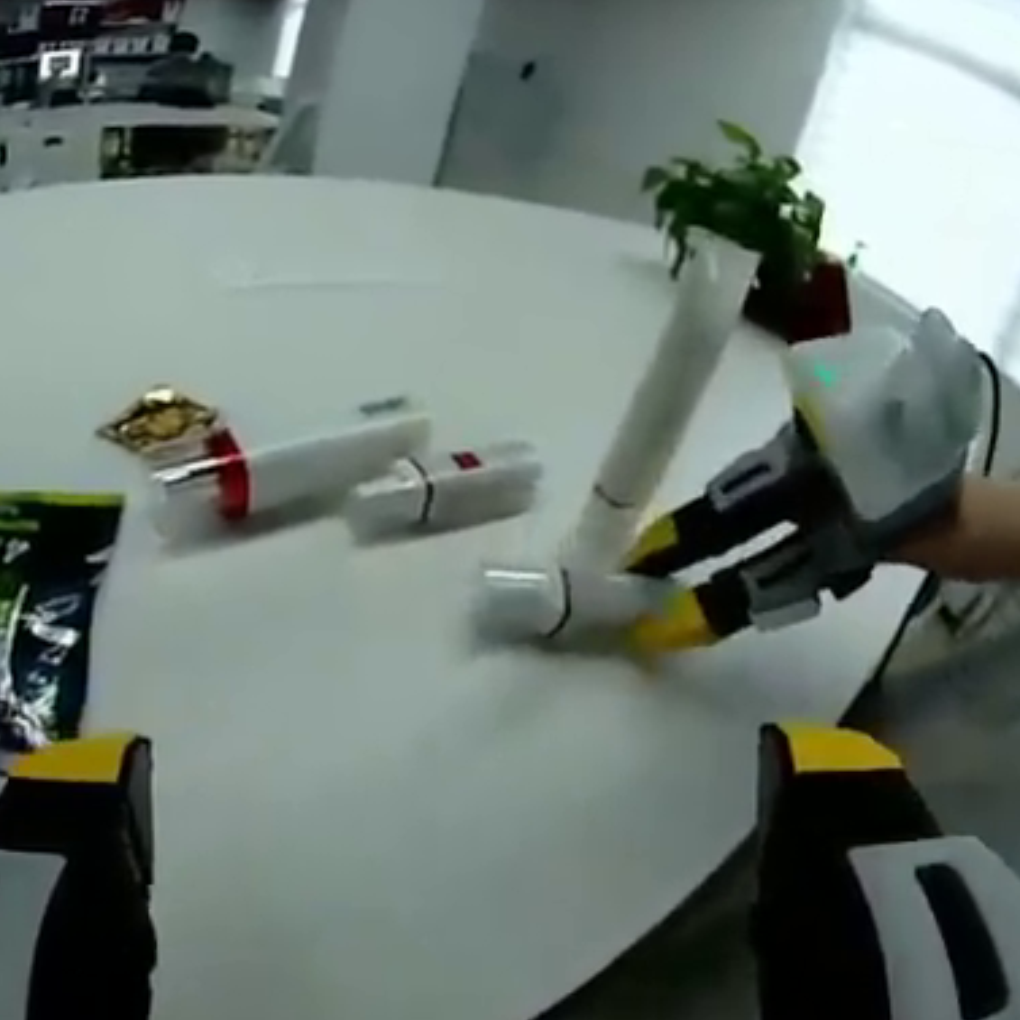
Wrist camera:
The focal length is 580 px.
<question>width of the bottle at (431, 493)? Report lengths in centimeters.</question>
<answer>roughly 4.1 centimeters</answer>
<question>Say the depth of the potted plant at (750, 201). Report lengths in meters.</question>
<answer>Roughly 0.824 meters.</answer>
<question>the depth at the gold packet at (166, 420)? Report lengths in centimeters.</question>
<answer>Approximately 33.2 centimeters.</answer>
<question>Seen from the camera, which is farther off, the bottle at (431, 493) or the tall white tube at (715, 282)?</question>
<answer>Looks like the bottle.</answer>
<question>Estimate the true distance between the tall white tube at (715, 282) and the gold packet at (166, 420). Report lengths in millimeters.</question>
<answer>It comes to 324 millimeters.</answer>
